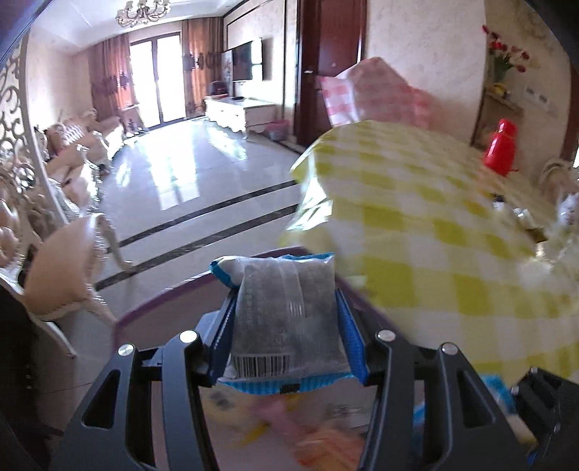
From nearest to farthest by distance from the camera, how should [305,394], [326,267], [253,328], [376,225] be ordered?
1. [253,328]
2. [326,267]
3. [305,394]
4. [376,225]

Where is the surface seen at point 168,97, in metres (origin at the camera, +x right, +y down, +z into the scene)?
(-2.578, -3.015, 3.564)

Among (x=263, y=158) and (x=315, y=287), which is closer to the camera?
(x=315, y=287)

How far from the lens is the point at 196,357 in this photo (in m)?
0.070

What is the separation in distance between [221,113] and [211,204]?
2428mm

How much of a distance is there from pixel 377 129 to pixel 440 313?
70.0cm

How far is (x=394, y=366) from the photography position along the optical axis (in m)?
0.060

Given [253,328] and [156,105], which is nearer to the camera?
[253,328]

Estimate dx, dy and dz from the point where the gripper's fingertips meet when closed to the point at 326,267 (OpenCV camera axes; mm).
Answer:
(21, -19, -11)

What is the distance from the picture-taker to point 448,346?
63mm

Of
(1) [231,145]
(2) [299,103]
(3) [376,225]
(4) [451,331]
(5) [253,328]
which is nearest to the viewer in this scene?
(5) [253,328]

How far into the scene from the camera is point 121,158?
2.665 metres

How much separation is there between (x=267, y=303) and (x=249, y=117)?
3.108 metres

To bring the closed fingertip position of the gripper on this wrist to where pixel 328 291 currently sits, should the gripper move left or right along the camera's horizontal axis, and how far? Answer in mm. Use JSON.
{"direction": "right", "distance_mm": 21}

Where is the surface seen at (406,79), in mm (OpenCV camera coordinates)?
(877, -1174, 1166)

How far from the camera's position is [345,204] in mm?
304

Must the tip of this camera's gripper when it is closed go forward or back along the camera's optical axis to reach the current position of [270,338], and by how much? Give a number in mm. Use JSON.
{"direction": "back", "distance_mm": 35}

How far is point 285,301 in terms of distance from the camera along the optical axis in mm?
103

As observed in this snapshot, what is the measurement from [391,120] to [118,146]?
13.177ft

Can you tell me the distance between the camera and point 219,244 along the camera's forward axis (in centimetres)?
136.6

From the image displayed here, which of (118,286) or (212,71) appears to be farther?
(212,71)

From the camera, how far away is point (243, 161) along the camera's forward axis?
2316mm

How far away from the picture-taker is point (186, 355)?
6.6 centimetres

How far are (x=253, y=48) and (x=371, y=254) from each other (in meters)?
3.777

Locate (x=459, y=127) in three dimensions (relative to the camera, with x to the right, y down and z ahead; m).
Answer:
(1.143, -0.742, 1.023)

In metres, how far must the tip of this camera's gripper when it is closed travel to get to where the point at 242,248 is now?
1.247

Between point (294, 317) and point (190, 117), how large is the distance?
534.8 centimetres
